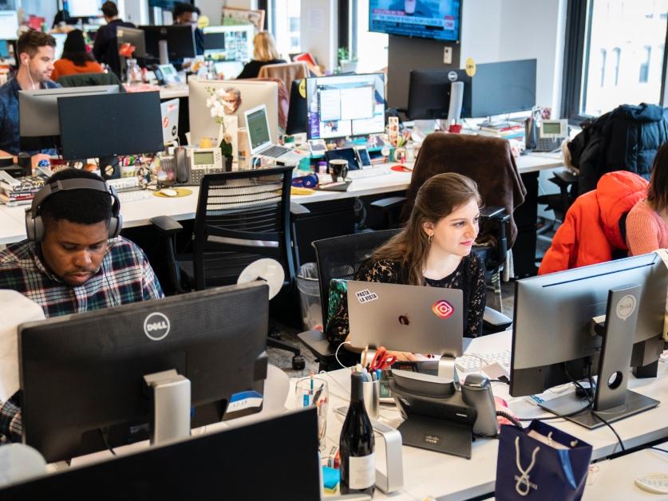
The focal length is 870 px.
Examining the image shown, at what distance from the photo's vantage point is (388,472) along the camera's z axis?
6.00ft

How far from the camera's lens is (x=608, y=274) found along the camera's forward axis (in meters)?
2.16

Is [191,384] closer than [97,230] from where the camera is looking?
Yes

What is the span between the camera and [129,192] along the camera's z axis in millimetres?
4183

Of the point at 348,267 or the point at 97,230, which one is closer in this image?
the point at 97,230

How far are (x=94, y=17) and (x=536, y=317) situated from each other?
34.2ft

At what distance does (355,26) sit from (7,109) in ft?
14.6

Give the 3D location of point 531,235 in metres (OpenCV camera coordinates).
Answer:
(1.12, -0.08, 5.01)

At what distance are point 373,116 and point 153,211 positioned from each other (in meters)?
1.68

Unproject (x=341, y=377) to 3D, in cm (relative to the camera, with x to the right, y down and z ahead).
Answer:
(2, 35, 238)

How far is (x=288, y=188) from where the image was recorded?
3.73 m

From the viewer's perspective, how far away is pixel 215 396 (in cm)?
165

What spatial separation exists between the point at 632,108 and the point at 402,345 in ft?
9.65

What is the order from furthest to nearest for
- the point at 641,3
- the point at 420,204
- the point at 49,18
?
the point at 49,18, the point at 641,3, the point at 420,204

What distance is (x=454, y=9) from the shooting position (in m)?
6.63

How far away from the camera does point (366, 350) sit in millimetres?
2270

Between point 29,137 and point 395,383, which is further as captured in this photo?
point 29,137

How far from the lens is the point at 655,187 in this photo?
3.13 meters

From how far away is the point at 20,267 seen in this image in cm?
209

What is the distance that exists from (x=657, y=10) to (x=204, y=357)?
5.01 m

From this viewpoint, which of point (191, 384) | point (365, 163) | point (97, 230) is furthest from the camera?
point (365, 163)

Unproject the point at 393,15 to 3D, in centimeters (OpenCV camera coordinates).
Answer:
(51, -201, 747)

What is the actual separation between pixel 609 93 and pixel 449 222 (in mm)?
3951
